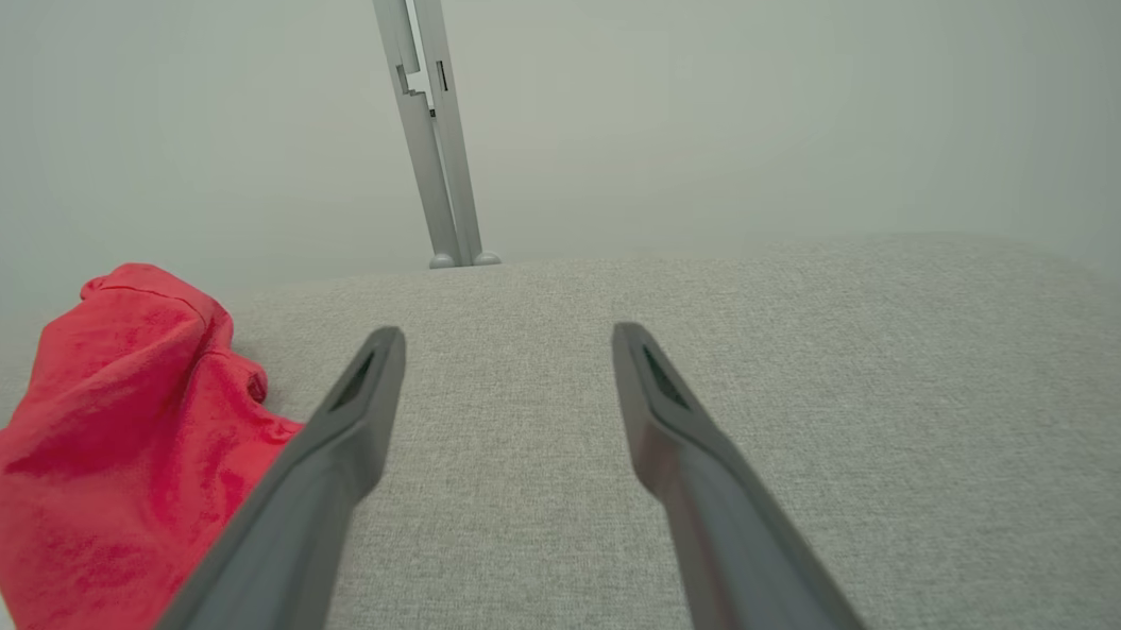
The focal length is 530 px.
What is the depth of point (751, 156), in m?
0.635
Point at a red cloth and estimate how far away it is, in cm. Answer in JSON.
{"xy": [103, 488], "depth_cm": 21.6}
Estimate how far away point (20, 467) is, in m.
0.196
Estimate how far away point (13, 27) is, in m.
0.678
